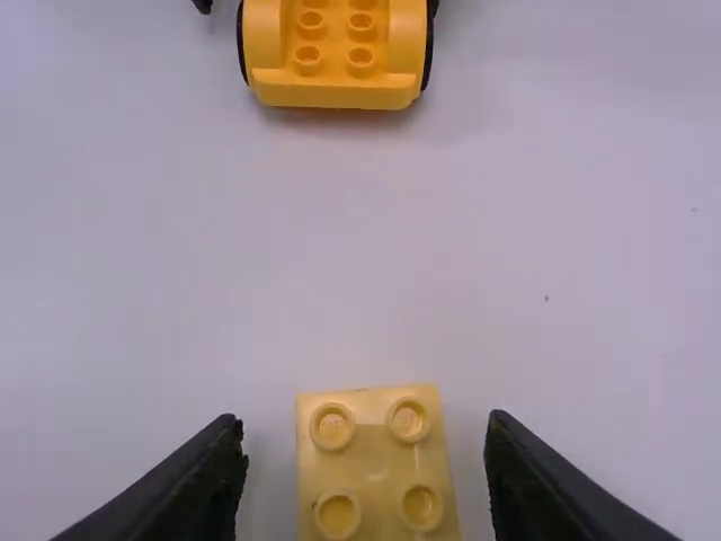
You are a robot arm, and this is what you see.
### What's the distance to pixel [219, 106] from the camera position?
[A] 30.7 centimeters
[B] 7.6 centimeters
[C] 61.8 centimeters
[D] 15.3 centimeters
D

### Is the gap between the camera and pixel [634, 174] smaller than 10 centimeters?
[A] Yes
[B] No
B

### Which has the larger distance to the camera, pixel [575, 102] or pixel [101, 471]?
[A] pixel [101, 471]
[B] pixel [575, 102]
B

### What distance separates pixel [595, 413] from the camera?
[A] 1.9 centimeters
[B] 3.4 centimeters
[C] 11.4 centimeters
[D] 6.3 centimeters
C

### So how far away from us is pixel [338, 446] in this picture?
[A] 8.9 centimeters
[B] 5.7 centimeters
A

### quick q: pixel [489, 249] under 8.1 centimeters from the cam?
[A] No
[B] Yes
A

